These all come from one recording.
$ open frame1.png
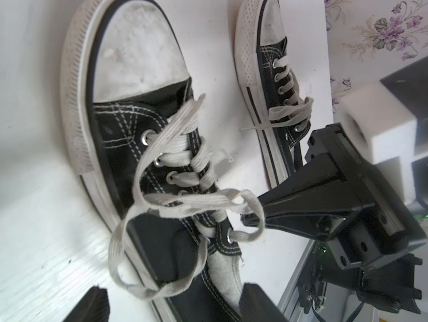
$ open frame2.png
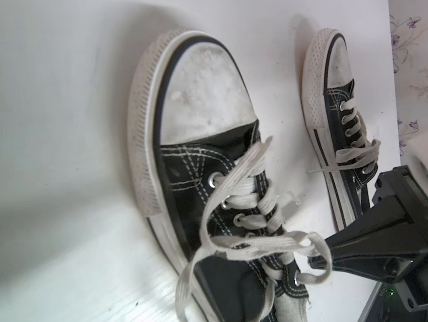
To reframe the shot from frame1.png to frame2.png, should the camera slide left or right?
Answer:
Left.
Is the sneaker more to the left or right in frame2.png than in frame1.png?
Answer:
Right.
